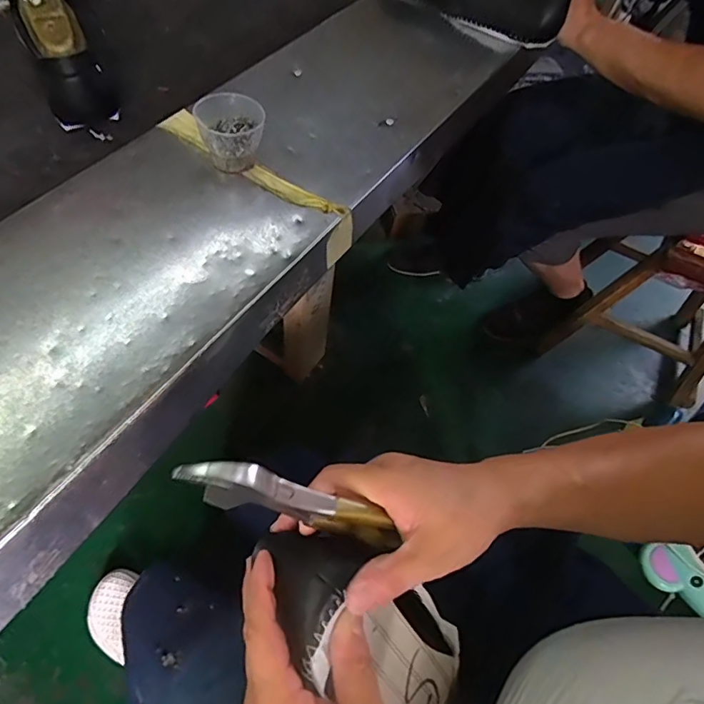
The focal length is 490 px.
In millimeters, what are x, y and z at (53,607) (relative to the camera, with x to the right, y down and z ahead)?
(-529, 453, 877)

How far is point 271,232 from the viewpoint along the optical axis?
457 millimetres

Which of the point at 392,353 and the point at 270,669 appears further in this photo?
the point at 392,353

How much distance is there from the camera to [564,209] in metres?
0.832

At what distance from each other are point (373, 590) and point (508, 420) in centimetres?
96.7

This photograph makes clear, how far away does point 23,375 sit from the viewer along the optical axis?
1.200ft

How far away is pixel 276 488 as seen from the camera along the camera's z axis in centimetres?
27.4

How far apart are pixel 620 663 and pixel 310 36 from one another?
0.717 m

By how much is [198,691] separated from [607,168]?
38.97 inches

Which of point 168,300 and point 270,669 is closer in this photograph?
point 270,669

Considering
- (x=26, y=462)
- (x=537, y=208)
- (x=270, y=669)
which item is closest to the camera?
(x=270, y=669)

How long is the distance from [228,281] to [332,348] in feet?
2.467

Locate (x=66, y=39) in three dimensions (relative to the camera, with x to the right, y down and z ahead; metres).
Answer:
(-0.288, -0.314, 0.498)

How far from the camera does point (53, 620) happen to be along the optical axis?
2.858ft

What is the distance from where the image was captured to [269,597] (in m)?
0.290

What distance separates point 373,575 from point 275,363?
84.8 centimetres

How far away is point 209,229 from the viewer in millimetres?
450

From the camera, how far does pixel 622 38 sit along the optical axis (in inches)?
28.37

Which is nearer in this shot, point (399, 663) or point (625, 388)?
point (399, 663)

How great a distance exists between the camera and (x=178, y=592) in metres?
0.482

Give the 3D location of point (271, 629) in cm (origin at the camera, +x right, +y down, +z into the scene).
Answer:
(-4.5, 15.7, 28.0)

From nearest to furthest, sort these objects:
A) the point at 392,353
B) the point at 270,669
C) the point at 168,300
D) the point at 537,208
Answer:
the point at 270,669 → the point at 168,300 → the point at 537,208 → the point at 392,353

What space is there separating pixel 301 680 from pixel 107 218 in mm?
394
